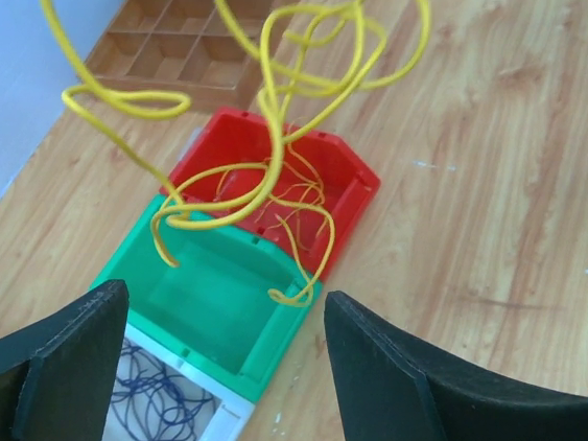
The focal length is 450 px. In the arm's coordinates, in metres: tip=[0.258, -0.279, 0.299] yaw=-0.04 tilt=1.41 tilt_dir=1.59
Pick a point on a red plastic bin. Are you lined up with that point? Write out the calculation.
Red plastic bin: at (233, 141)
Spot straight below the gripper: (342, 425)
Gap right in the image ~ -0.082 m
Gap up in the image ~ 0.290 m
Image right, in the arm's axes = (cos(yaw), sin(yaw)) = (cos(-0.04), sin(-0.04)) = (0.999, -0.040)
Image up, in the arm's axes = (-sin(yaw), cos(yaw)) = (0.040, 0.999)
Move = gap right * image right + gap up * image up = -0.082 * (0.999, -0.040) + 0.290 * (0.040, 0.999) = (-0.070, 0.293) m
New position = tip + move = (0.258, -0.279) + (-0.070, 0.293) = (0.188, 0.014) m
Distance to move = sqrt((-0.070)**2 + 0.293**2) = 0.301 m
Lined up (within 0.02 m)? 0.301 >= 0.02, so no
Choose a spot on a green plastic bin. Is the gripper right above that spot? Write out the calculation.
Green plastic bin: at (205, 309)
Spot straight below the gripper: (342, 425)
Gap right in the image ~ -0.126 m
Gap up in the image ~ 0.114 m
Image right, in the arm's axes = (cos(yaw), sin(yaw)) = (cos(-0.04), sin(-0.04)) = (0.999, -0.040)
Image up, in the arm's axes = (-sin(yaw), cos(yaw)) = (0.040, 0.999)
Move = gap right * image right + gap up * image up = -0.126 * (0.999, -0.040) + 0.114 * (0.040, 0.999) = (-0.121, 0.119) m
New position = tip + move = (0.258, -0.279) + (-0.121, 0.119) = (0.137, -0.160) m
Distance to move = sqrt((-0.121)**2 + 0.119**2) = 0.170 m
Lined up (within 0.02 m)? 0.170 >= 0.02, so no
